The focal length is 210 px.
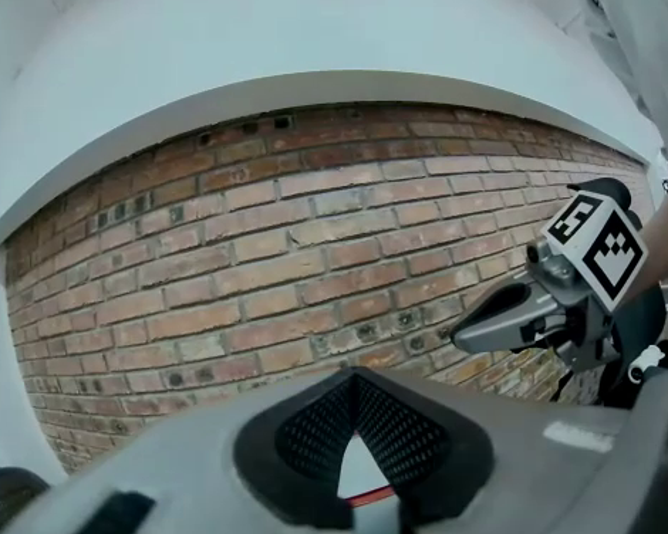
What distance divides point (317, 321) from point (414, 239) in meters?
0.285

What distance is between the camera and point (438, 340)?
45.9cm

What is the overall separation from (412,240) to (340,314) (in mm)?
235

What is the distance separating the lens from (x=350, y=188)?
18.40 inches

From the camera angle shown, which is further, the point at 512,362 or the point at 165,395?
the point at 512,362

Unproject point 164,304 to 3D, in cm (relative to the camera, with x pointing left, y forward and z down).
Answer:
(37.3, 40.2, 8.2)

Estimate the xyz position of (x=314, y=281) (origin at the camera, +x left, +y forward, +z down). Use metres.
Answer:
(0.040, 0.441, 0.031)

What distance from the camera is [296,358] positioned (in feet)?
1.391

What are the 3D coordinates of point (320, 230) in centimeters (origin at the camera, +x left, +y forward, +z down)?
(2.9, 45.1, -7.7)

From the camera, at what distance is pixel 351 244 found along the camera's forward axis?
17.90 inches

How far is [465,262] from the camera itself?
485mm

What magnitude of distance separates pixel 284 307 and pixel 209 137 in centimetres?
44.8

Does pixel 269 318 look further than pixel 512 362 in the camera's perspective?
No

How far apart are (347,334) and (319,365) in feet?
0.295

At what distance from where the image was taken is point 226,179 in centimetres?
43.6

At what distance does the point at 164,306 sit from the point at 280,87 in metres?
0.516

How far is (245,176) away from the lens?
0.441 meters

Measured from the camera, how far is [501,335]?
0.156m

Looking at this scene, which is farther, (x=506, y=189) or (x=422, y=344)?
(x=506, y=189)

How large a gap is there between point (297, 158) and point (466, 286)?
0.511 metres

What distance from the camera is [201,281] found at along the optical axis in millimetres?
415
